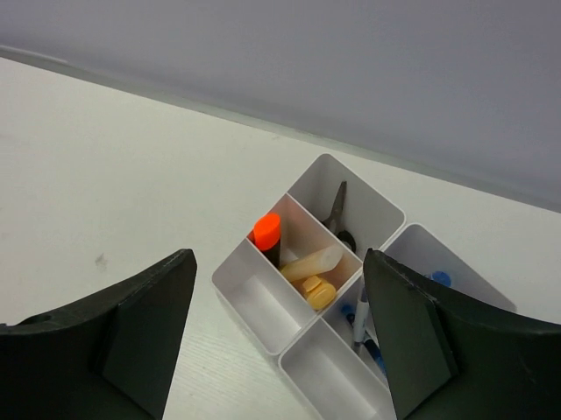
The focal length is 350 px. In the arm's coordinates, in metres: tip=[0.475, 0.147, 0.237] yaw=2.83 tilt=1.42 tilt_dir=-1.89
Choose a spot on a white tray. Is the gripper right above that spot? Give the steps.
White tray: pixel (342, 385)
Going straight down, the gripper lands at: (279, 353)
Offset right in the image ≈ 0.059 m
Offset up in the image ≈ -0.029 m
Image right, in the arm's axes = (cos(yaw), sin(yaw)) = (cos(2.83), sin(2.83)) = (-0.952, 0.307)
Image up, in the arm's axes = (-sin(yaw), cos(yaw)) = (-0.307, -0.952)
Move = offset right · image right + offset up · image up = 0.059 · (-0.952, 0.307) + (-0.029) · (-0.307, -0.952) = (-0.047, 0.046) m
Goal = tip + move = (0.475, 0.147) + (-0.047, 0.046) = (0.428, 0.193) m
Distance to move = √((-0.047)² + 0.046²) = 0.066 m
Lined up (within 0.02 m)? 0.066 ≥ 0.02, so no
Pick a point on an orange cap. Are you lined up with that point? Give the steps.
Orange cap: pixel (267, 227)
Going straight down, the gripper lands at: (279, 353)
Offset right in the image ≈ -0.010 m
Offset up in the image ≈ 0.085 m
Image right, in the arm's axes = (cos(yaw), sin(yaw)) = (cos(2.83), sin(2.83)) = (-0.952, 0.307)
Image up, in the arm's axes = (-sin(yaw), cos(yaw)) = (-0.307, -0.952)
Move = offset right · image right + offset up · image up = -0.010 · (-0.952, 0.307) + 0.085 · (-0.307, -0.952) = (-0.017, -0.084) m
Goal = tip + move = (0.475, 0.147) + (-0.017, -0.084) = (0.458, 0.063) m
Distance to move = √((-0.017)² + (-0.084)²) = 0.086 m
Lined up (within 0.02 m)? 0.086 ≥ 0.02, so no
